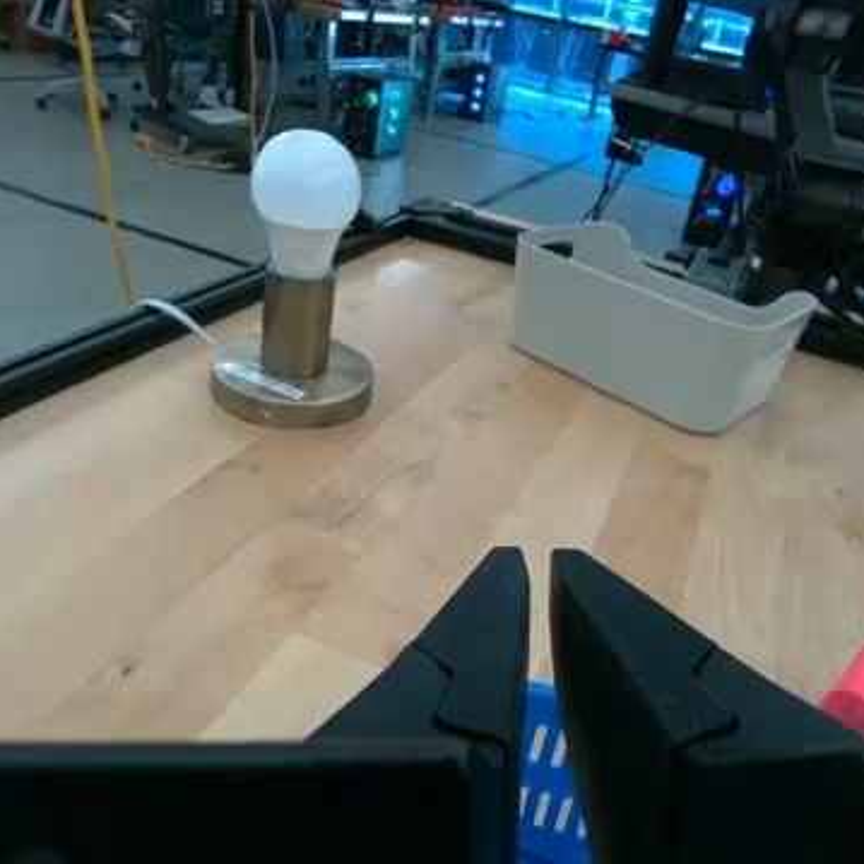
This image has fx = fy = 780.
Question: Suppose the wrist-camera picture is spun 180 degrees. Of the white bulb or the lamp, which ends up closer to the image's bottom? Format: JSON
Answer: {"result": "the white bulb"}

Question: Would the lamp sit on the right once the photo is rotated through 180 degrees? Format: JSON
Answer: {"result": "yes"}

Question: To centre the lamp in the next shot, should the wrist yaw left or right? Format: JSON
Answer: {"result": "left"}

